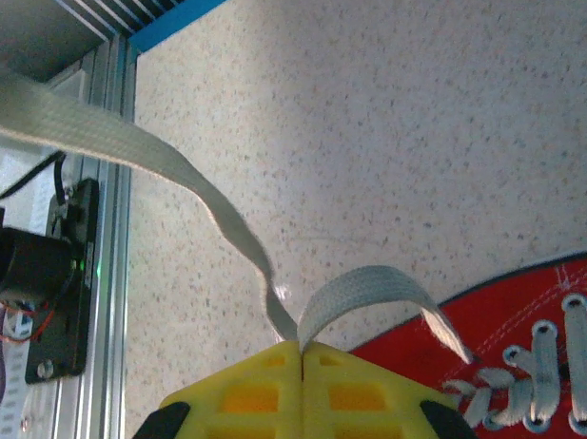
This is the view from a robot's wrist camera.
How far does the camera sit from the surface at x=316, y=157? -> Its depth is about 0.279 m.
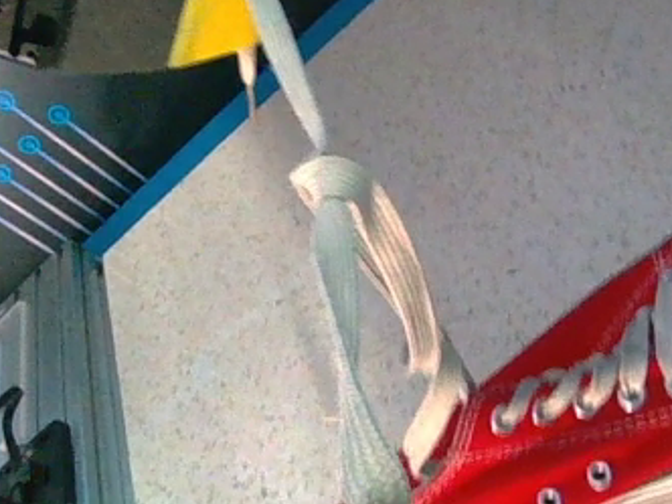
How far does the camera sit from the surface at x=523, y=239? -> Its depth is about 0.389 m.
